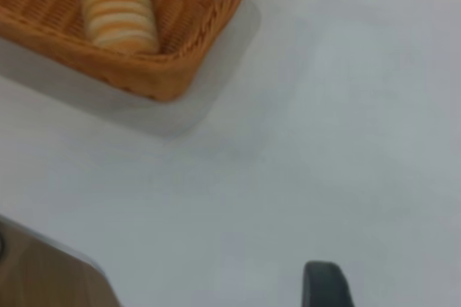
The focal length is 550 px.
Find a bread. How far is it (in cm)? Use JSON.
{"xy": [118, 4], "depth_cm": 50.1}
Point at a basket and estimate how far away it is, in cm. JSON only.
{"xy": [149, 76], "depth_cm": 43.8}
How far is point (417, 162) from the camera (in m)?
0.49
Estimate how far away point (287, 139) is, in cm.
49.9
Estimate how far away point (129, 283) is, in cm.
42.5
